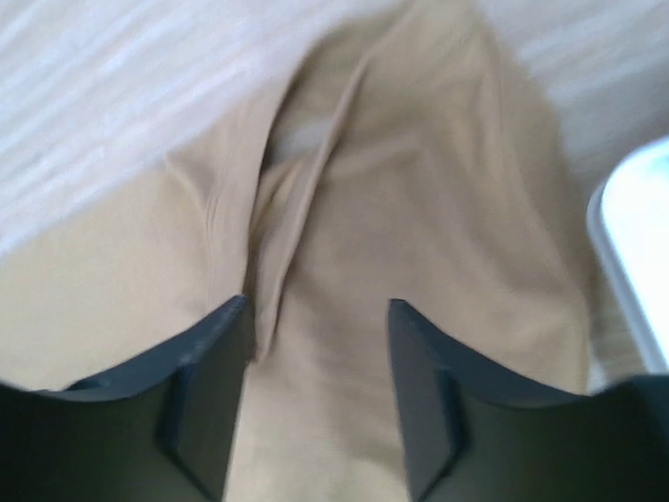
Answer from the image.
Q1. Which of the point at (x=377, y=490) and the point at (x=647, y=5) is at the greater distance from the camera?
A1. The point at (x=377, y=490)

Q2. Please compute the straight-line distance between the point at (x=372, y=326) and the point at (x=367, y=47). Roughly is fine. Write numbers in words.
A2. Thirteen centimetres

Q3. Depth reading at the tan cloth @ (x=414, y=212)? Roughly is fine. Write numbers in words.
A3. Twenty-one centimetres

